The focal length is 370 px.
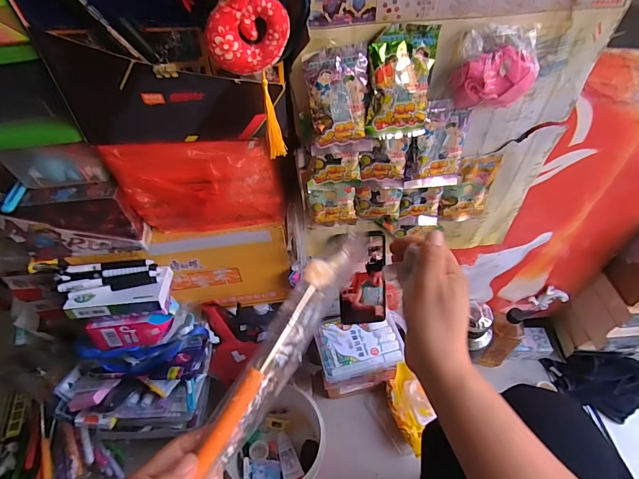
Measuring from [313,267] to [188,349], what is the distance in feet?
1.427

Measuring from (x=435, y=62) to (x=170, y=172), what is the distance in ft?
1.078

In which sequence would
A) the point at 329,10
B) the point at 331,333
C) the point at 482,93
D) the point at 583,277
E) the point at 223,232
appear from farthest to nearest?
the point at 583,277 > the point at 331,333 > the point at 223,232 > the point at 482,93 > the point at 329,10

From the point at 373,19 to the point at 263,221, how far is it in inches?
12.09

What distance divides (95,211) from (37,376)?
1.689 ft

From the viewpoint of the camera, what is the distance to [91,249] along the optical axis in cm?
52.1

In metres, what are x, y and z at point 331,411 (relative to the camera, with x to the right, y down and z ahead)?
(0.026, 0.362, 0.786)

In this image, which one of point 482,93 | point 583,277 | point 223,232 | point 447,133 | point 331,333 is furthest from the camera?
point 583,277

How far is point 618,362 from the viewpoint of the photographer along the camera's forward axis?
790mm

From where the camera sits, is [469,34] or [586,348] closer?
[469,34]

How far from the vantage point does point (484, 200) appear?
52.1 cm

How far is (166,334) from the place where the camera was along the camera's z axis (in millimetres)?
610

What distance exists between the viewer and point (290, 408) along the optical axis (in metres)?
0.792

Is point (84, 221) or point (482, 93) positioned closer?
point (482, 93)

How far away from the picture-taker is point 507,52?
0.355 metres

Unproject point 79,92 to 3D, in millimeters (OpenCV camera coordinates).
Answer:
(-240, -147, 373)

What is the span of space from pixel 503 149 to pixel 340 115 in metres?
0.221

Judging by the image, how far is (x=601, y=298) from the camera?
74.4cm

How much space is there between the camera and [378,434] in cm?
78.0

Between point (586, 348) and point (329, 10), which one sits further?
point (586, 348)

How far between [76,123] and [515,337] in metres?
0.804

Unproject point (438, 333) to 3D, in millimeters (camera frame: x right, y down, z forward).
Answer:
(95, 75, 298)

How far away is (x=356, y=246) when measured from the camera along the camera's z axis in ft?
1.918
